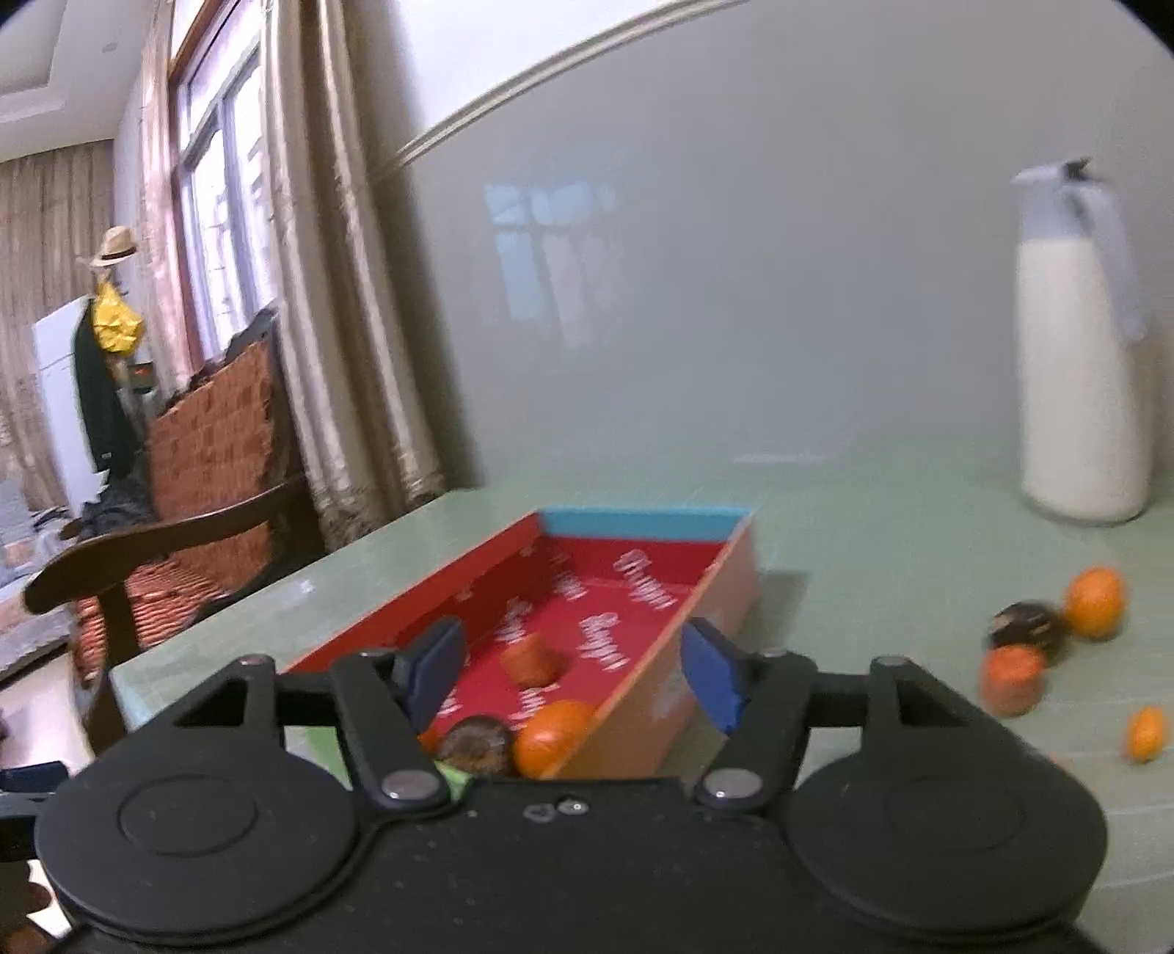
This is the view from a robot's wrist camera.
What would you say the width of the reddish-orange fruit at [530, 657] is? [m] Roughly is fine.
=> Maybe 0.03 metres.
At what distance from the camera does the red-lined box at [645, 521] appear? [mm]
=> 360 millimetres from the camera.
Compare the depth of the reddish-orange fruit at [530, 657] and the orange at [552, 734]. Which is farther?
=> I think the reddish-orange fruit.
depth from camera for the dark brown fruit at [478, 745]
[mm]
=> Roughly 211 millimetres.
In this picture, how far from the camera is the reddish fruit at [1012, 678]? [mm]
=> Around 164 millimetres.
